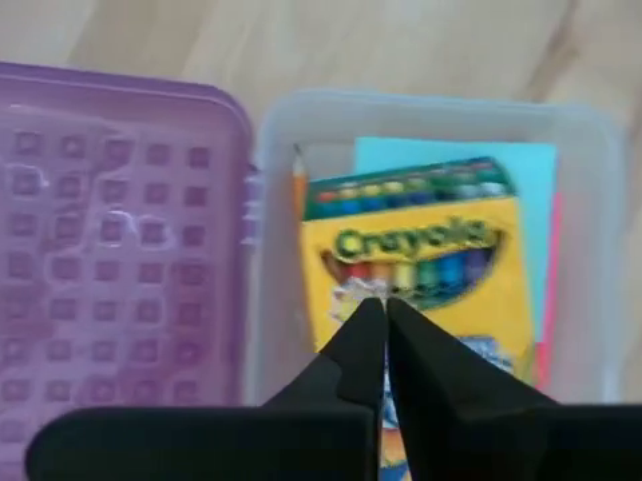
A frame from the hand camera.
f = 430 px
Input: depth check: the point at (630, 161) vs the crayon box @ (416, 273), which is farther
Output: the point at (630, 161)
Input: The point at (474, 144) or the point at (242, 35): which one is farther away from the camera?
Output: the point at (242, 35)
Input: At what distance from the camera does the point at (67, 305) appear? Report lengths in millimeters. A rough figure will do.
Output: 189 mm
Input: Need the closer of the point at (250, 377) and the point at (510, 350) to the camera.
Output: the point at (510, 350)
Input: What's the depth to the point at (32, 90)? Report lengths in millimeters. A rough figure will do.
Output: 172 mm
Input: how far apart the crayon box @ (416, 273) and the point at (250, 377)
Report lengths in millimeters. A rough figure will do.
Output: 91 mm
